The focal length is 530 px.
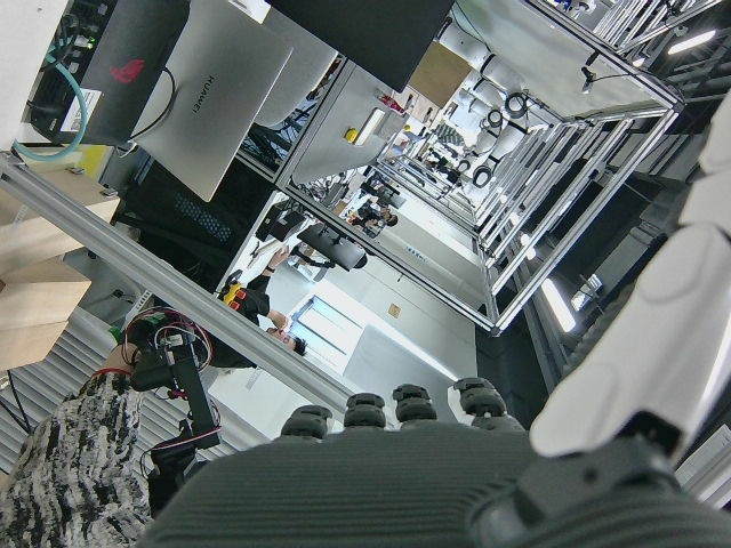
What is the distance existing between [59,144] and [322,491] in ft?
2.948

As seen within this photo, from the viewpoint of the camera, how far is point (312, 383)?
2.125 feet

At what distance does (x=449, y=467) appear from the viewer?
105 millimetres

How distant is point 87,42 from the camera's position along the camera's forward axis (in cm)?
70.8

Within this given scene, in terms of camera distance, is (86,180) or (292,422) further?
(86,180)

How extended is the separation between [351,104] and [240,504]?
2.586m

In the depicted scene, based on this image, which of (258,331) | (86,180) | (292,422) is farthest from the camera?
(86,180)

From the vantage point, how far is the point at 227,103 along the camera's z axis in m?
0.921

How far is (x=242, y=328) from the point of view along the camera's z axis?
0.668 m

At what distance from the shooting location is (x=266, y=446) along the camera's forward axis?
11.2 centimetres

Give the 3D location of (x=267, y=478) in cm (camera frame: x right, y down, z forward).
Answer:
(-1.9, 3.9, 10.1)

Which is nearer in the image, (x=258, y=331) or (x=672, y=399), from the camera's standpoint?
(x=672, y=399)

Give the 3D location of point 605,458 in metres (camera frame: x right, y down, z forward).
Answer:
(0.039, 0.029, 0.086)

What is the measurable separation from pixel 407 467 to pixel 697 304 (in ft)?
0.196

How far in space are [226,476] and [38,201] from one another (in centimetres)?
66.9

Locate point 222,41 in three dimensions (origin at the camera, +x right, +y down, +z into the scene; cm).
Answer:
(-25.0, -40.6, 90.8)

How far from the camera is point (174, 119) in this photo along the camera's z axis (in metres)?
0.978

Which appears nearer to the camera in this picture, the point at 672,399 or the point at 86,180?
the point at 672,399

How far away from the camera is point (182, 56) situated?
3.088ft

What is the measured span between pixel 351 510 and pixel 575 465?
0.128ft

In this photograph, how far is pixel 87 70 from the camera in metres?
0.731

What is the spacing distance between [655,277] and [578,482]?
0.037 metres

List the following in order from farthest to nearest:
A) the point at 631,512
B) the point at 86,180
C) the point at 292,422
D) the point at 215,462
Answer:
the point at 86,180 > the point at 292,422 > the point at 215,462 > the point at 631,512
